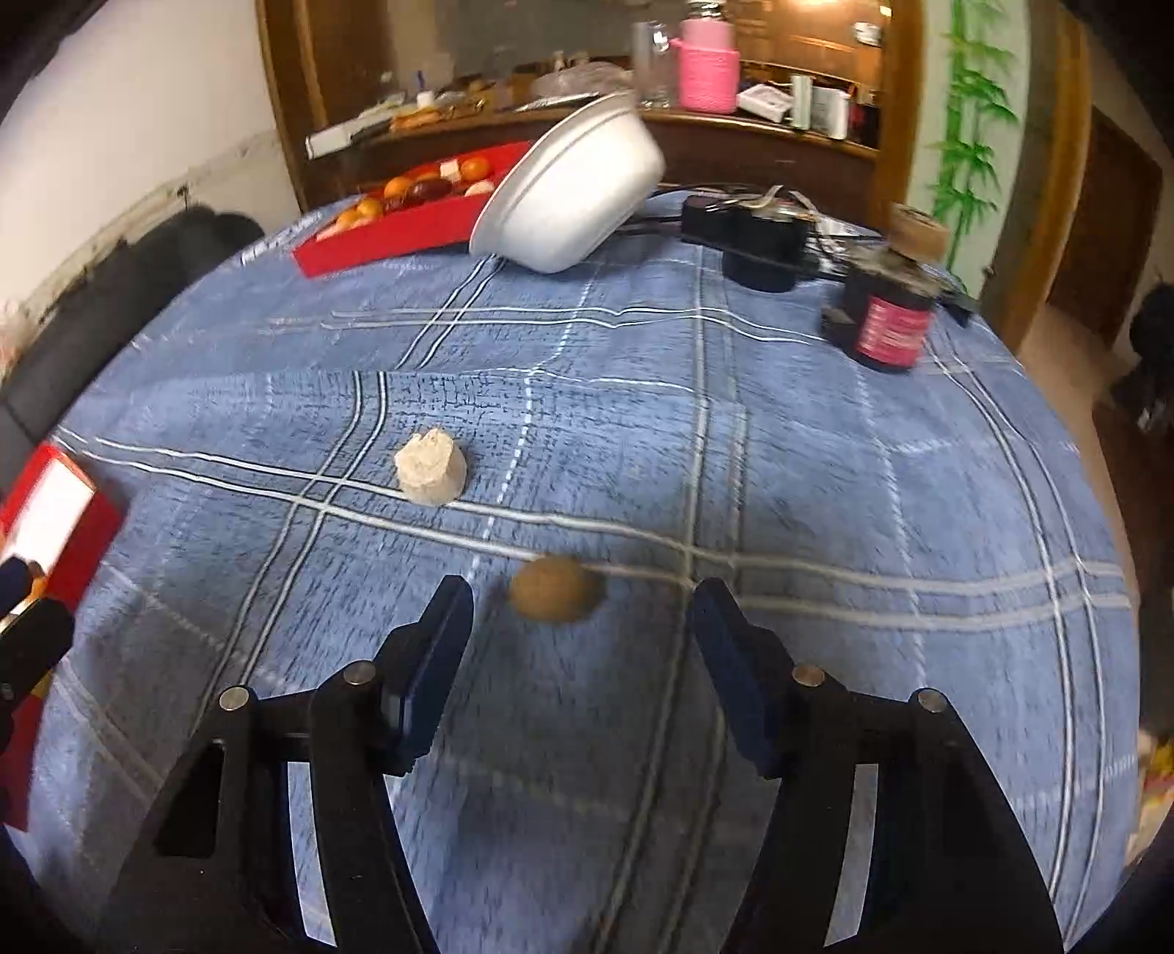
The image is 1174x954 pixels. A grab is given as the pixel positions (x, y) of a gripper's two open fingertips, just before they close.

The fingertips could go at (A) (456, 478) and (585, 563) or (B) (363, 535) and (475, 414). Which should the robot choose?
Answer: B

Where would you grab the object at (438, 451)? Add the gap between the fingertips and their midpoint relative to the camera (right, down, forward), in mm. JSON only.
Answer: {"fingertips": [[379, 503], [492, 448]], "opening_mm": 48, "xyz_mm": [-54, -1, 162]}

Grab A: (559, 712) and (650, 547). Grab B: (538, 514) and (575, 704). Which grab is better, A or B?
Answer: B

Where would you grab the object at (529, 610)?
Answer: [[552, 661], [555, 544]]

